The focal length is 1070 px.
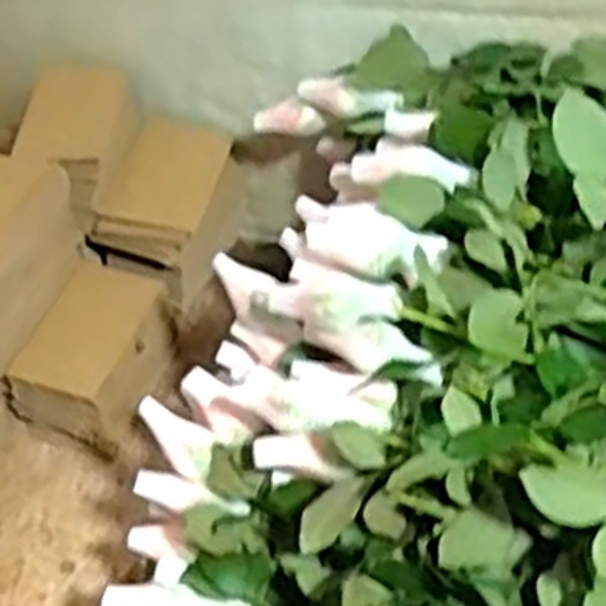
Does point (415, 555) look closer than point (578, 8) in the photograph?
Yes

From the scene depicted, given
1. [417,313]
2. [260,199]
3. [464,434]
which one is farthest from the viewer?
[260,199]

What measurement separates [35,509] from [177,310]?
22.1 cm

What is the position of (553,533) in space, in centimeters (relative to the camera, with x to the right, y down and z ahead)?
(14.1, 13.0, 60.7)

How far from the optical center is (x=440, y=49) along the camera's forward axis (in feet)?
2.808

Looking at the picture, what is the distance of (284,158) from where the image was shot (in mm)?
1019

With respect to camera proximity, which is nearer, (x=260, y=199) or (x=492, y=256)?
(x=492, y=256)

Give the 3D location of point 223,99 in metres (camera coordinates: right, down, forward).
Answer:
(-0.071, -0.181, 0.963)

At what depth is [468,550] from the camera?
0.610 meters

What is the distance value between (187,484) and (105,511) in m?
0.202

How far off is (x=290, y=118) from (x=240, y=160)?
0.460ft

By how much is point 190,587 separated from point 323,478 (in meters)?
0.106

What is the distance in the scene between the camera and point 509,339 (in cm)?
59.8

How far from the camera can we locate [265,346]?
0.724 m

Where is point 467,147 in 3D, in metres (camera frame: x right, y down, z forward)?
(0.112, -0.106, 0.747)

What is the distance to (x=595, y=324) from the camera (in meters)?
0.628

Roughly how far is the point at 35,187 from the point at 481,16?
37.9 centimetres

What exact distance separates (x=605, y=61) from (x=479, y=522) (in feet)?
1.225

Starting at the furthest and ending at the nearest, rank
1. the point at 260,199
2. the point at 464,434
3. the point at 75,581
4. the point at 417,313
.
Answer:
the point at 260,199 > the point at 75,581 > the point at 417,313 > the point at 464,434

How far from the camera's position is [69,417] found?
85.0cm

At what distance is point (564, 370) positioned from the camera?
59.5 centimetres

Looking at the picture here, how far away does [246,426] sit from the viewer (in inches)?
26.33

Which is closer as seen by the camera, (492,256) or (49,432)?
(492,256)
